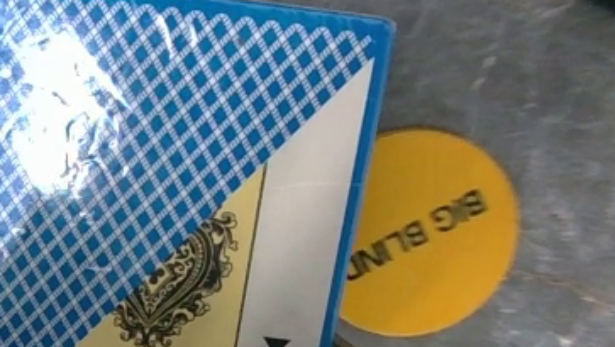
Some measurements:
How far into the scene is the point at <180, 192>, counting from the camera, in cm?
Answer: 12.0
Tell me the distance from the camera to the point at <614, 188>. Answer in cm.
Answer: 18.2
What's the range from the camera to the point at <132, 61>, in cm?
Answer: 11.6
Compare the depth of the point at <444, 281> and the point at <107, 109>. Which is farther?
Answer: point at <444, 281>
which one closer to camera, the point at <221, 188> or the point at <598, 185>?
Answer: point at <221, 188>
